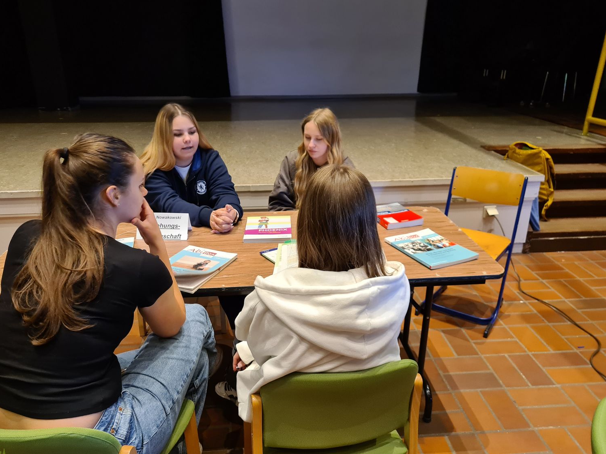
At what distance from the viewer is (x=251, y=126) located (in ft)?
17.4

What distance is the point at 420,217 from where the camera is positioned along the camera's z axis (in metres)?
2.09

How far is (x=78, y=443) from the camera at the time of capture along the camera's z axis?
85cm

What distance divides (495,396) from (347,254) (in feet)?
4.79

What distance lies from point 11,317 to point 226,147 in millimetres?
3372

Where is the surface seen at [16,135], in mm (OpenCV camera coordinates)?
(-3220, -1030, 4690)

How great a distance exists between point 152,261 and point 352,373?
1.99 ft

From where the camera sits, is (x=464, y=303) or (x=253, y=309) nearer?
(x=253, y=309)

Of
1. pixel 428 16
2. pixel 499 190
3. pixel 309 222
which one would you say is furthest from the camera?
pixel 428 16

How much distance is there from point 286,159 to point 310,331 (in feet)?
5.47

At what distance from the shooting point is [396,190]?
10.9ft

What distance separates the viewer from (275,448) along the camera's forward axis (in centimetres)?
116

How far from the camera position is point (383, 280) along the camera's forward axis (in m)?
1.03

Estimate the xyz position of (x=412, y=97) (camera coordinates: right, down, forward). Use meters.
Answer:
(2.01, -2.36, 7.75)

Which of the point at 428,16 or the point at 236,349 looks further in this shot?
the point at 428,16

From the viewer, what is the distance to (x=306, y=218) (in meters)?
1.11

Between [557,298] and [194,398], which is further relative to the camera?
[557,298]

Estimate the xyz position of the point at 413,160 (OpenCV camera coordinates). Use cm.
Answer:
(98, -59, 378)

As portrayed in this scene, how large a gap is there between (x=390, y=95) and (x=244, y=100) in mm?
2702

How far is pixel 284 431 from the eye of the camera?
107cm

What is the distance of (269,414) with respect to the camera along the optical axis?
1.04 metres

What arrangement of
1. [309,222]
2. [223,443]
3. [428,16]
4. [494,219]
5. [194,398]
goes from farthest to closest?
[428,16] > [494,219] > [223,443] > [194,398] > [309,222]

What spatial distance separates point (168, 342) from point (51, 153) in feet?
2.20
